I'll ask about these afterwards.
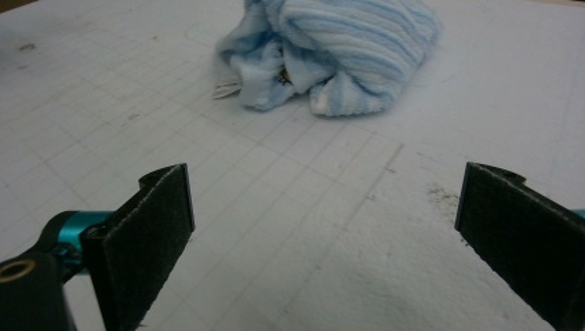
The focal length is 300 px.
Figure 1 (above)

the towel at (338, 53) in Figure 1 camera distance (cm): 19.1
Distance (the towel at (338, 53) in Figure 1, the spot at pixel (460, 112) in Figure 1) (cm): 9.2
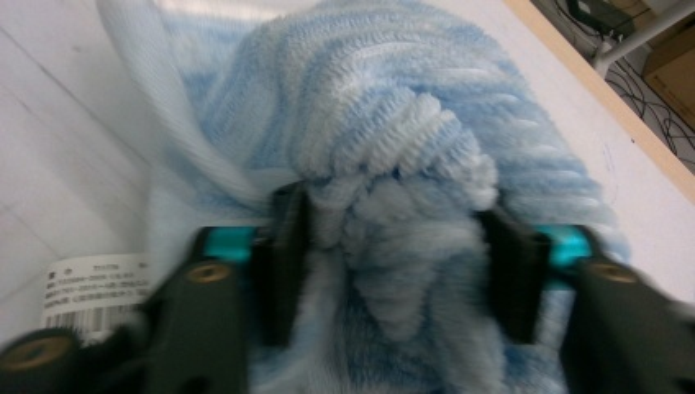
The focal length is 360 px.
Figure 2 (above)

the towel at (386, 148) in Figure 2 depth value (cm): 7.8
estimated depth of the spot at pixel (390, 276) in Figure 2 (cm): 8.3
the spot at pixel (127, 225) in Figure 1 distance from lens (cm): 6.4
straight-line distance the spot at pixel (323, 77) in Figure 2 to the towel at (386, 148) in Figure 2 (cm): 2.3
